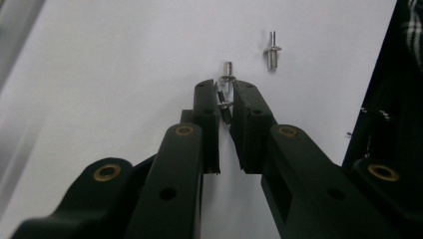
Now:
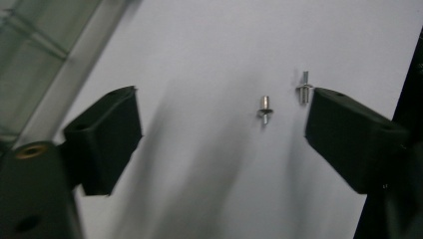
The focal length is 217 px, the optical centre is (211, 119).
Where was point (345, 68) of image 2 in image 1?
[319, 27]
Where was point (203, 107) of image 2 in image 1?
[158, 76]
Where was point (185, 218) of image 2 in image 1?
hidden
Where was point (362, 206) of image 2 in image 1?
hidden
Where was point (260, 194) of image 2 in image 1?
[226, 169]
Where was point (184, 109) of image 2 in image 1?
[137, 79]
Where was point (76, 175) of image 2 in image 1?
on the gripper
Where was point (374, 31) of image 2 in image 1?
out of view
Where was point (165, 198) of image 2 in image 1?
hidden
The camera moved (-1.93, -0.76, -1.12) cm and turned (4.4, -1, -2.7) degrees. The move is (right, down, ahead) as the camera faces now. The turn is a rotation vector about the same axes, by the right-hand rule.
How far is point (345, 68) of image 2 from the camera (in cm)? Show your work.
In image 1: (319, 27)
Lens distortion: small
Corrected for the turn = (319, 27) rotated by (-4.4, 1, 2.7) degrees = (324, 50)
Parallax in x = 324 - 345 = -21 px
Pixels from centre = 324 - 211 = 113 px
Depth = (focal length · move right - pixels from centre · move ahead) / parallax = (217 · (-1.93) - 113 · (-1.12)) / (-21) = (-418.81 - (-126.56)) / (-21) = -292.25 / (-21) = 13.9 cm
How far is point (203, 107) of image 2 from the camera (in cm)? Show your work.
In image 1: (158, 76)
Lens distortion: small
Corrected for the turn = (158, 76) rotated by (-4.4, 1, 2.7) degrees = (164, 91)
Parallax in x = 164 - 203 = -39 px
Pixels from centre = 164 - 211 = -47 px
Depth = (focal length · move right - pixels from centre · move ahead) / parallax = (217 · (-1.93) - (-47) · (-1.12)) / (-39) = (-418.81 - 52.64) / (-39) = -471.45 / (-39) = 12.1 cm
